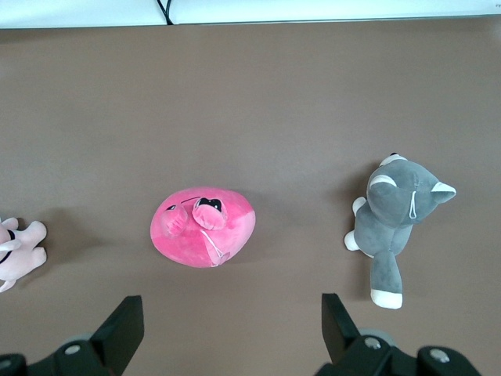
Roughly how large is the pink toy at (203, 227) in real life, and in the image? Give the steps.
Actual size: about 18.1 cm
Opposite edges: (150, 227), (253, 227)
Size in the image = 253 - 150 = 103 px
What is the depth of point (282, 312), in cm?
63.0
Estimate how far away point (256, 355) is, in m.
0.63
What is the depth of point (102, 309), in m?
0.63
